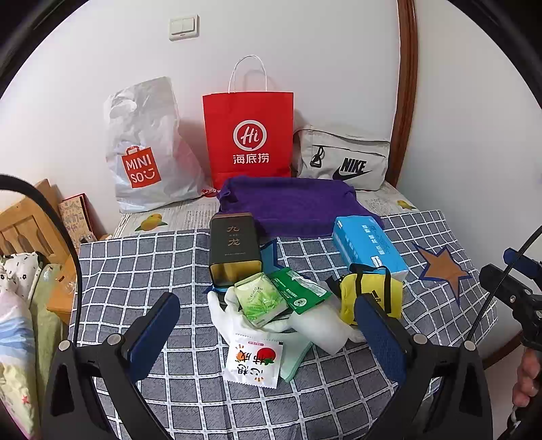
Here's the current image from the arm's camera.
Taking 30 cm as the threshold, is the white cloth near (318, 325) beyond it from the camera? Return JSON. -> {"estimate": false}
depth of the purple towel near (288, 206)
(Unit: cm) Return JSON. -> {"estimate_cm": 50.5}
Which one is closer up, pixel (427, 301) or the red paper bag near (248, 135)? Return JSON. -> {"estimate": "pixel (427, 301)"}
In terms of distance from the camera, does pixel (145, 368) exceed pixel (272, 364)? Return JSON. -> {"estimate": false}
Pixel (182, 393) or pixel (105, 142): which one is nearer the camera? Return JSON. -> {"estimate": "pixel (182, 393)"}
Depth comparison between pixel (133, 120) and pixel (237, 357): which is farther? Return JSON. -> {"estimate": "pixel (133, 120)"}
